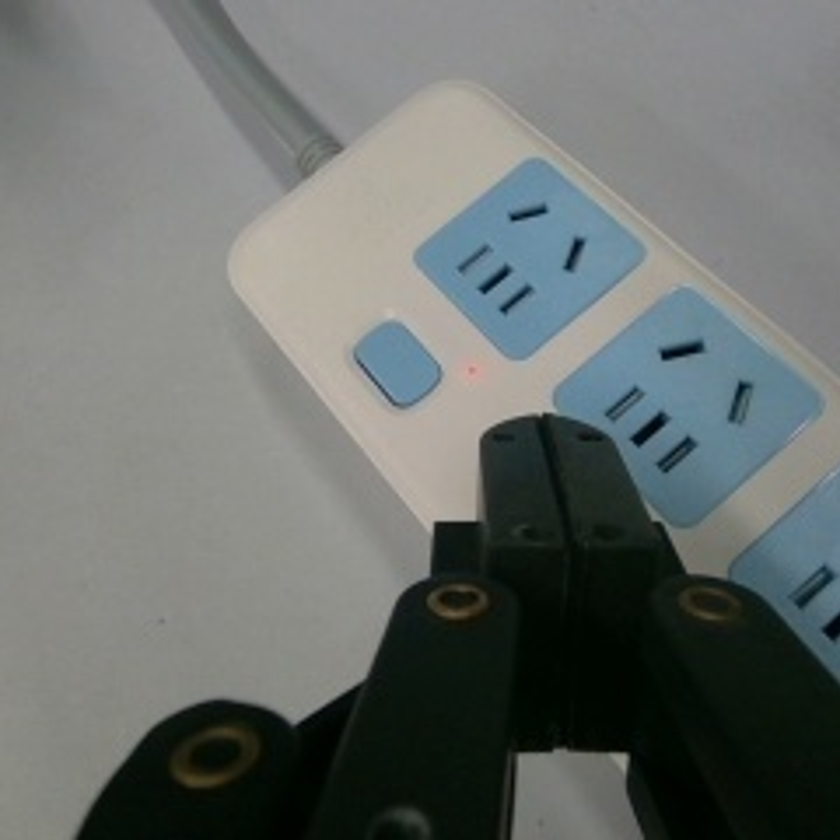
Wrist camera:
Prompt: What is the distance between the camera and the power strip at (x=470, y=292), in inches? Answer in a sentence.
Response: The power strip at (x=470, y=292) sits 5.8 inches from the camera.

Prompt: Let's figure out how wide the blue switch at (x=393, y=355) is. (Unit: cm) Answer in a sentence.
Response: The physical width of the blue switch at (x=393, y=355) comes out to 1.1 centimetres.

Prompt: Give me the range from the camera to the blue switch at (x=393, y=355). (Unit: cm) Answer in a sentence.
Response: Along the camera's viewing axis, the blue switch at (x=393, y=355) is 14.7 centimetres out.

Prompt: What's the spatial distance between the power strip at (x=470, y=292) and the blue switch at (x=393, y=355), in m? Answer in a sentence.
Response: A string stretched from the power strip at (x=470, y=292) to the blue switch at (x=393, y=355) would measure 0.019 metres.

